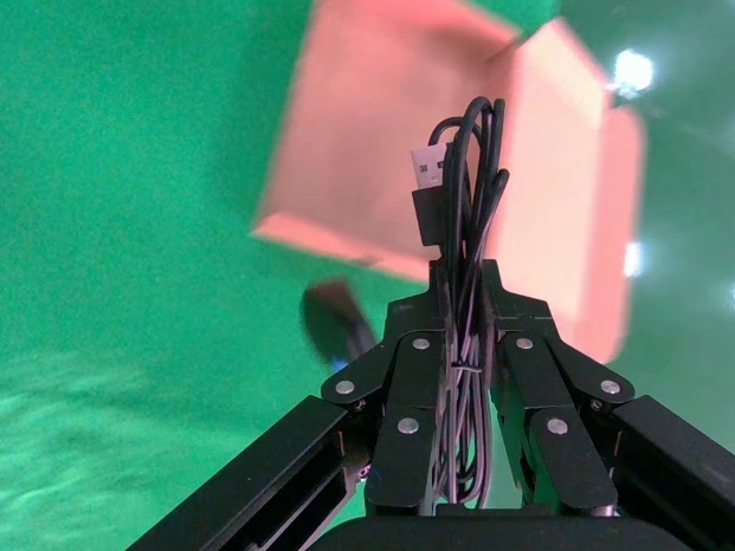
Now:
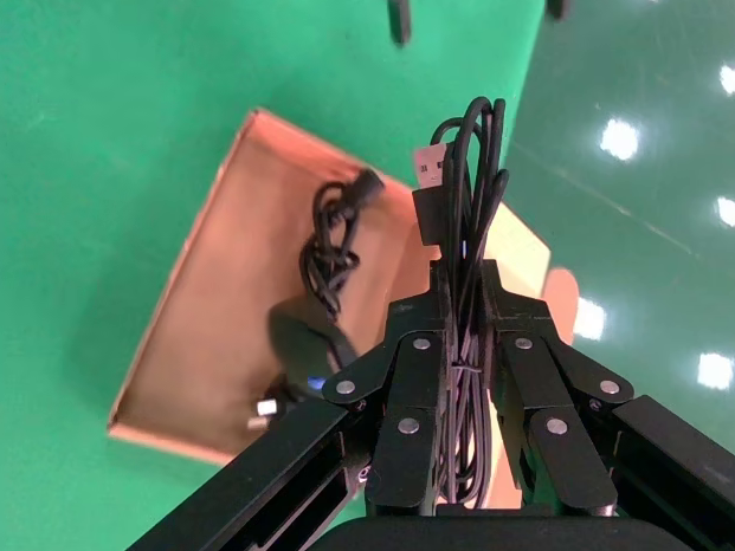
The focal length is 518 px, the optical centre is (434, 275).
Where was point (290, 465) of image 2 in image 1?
on the gripper
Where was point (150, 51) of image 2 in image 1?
out of view
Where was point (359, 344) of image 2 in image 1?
hidden
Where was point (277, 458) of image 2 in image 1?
on the gripper
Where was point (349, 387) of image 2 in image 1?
on the gripper
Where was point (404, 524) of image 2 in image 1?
on the gripper
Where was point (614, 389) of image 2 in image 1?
on the gripper
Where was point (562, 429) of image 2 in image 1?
on the gripper
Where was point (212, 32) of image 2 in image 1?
out of view
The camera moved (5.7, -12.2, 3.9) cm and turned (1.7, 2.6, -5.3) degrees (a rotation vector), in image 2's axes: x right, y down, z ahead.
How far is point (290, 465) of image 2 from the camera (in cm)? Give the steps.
In image 1: it moves with the camera, so can't triangulate
Estimated depth ≈ 8.3 cm
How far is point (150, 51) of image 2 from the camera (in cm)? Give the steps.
In image 1: out of view, so can't triangulate
Estimated depth ≈ 37.6 cm
